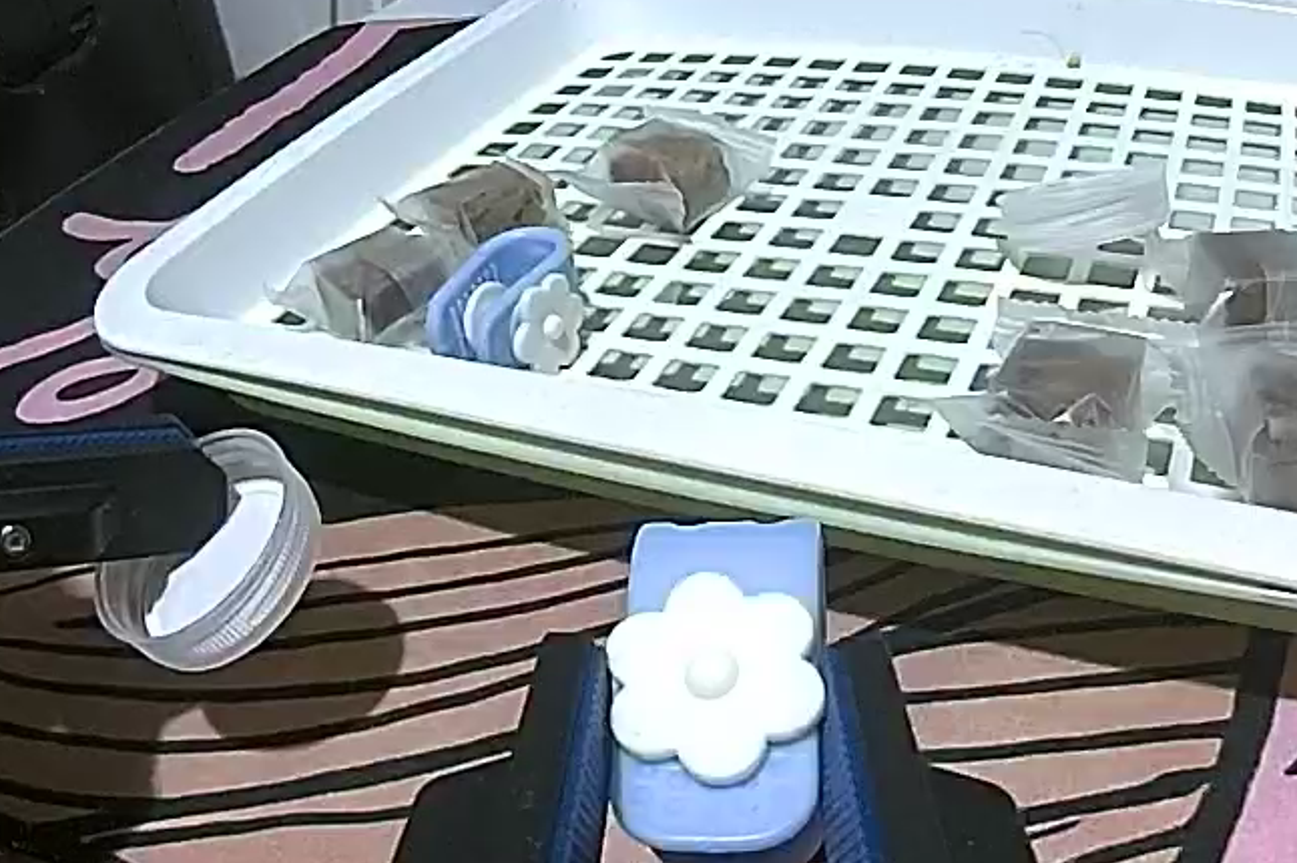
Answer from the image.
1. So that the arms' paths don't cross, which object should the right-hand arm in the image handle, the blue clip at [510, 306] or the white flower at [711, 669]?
the white flower
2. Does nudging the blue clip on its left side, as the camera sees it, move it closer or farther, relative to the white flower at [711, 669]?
closer
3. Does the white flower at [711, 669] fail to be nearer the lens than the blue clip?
no
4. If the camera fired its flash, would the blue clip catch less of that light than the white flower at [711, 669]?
yes
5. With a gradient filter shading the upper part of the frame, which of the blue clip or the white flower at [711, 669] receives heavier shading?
the blue clip
